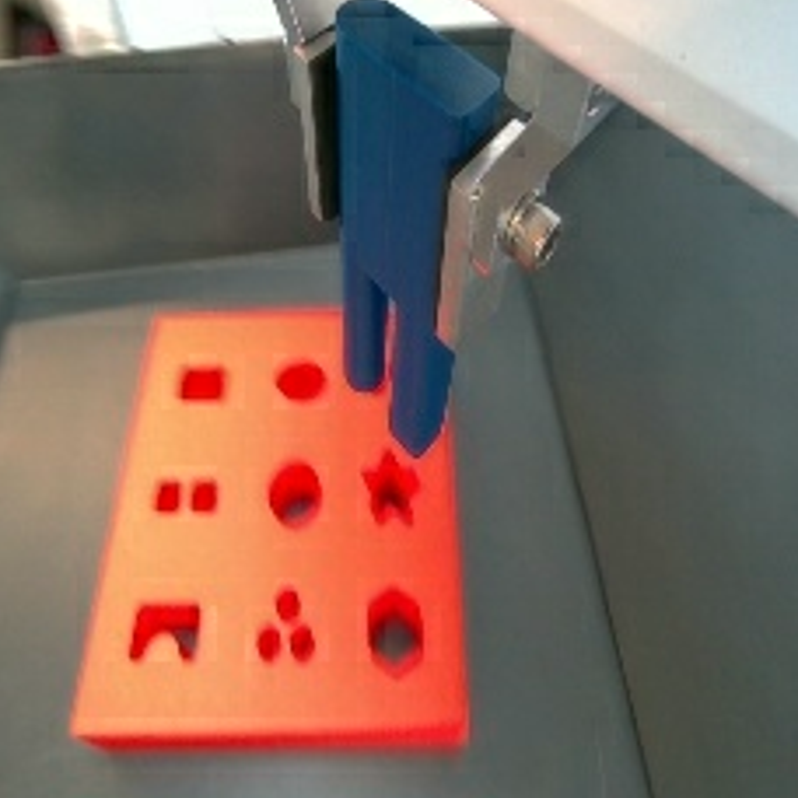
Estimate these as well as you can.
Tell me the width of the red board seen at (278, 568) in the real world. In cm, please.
around 22.9 centimeters

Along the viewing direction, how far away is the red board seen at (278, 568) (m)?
around 0.351 meters

